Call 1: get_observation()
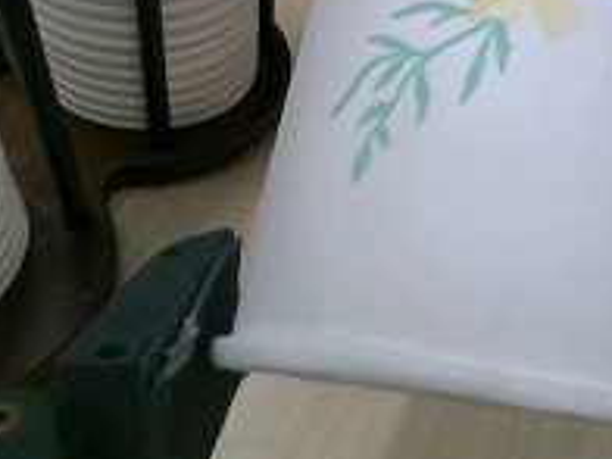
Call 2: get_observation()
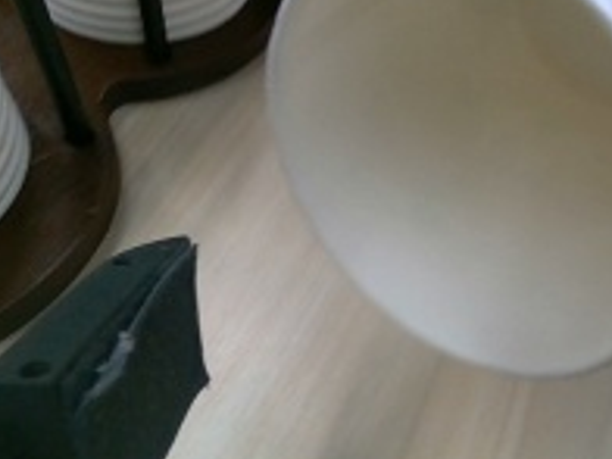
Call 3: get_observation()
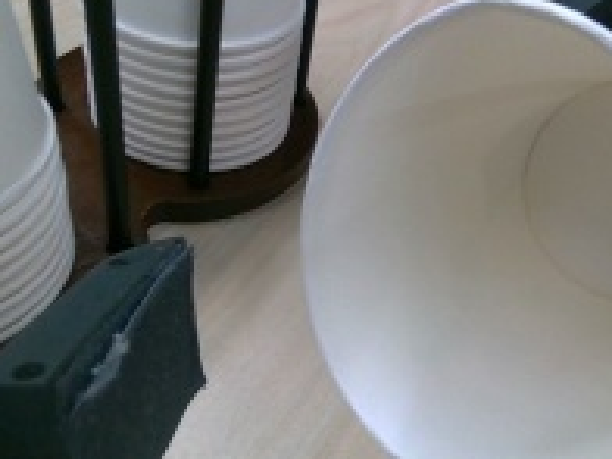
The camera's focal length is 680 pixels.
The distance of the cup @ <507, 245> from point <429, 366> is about 37 millimeters.
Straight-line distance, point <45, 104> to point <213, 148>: 65 millimeters.
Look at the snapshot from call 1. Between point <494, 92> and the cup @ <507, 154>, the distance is 6 millimeters.
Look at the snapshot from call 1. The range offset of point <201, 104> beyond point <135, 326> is 149 millimeters.
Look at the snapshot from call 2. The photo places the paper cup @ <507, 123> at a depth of 139 millimeters.
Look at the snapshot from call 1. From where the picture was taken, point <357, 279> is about 61 millimeters away.
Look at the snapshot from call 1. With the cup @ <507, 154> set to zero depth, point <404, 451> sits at 120 millimeters.
